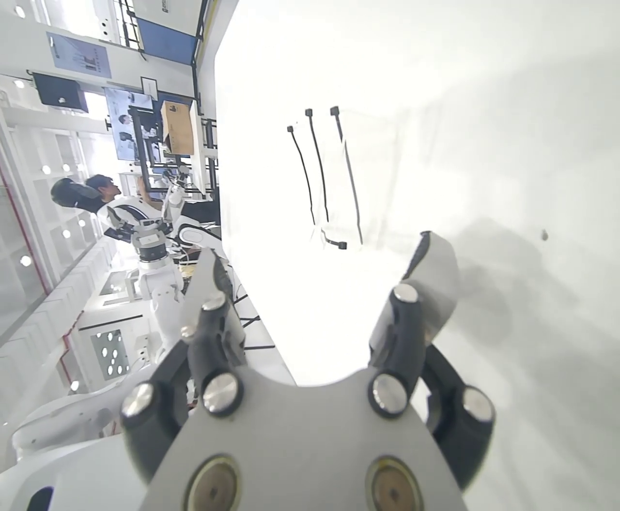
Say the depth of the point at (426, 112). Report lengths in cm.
12.9 cm
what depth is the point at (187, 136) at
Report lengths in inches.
65.3 in
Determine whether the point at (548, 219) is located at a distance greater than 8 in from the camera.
no
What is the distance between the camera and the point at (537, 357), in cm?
9.9 cm
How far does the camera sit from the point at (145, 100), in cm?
412.2 cm
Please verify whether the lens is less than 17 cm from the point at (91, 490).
no
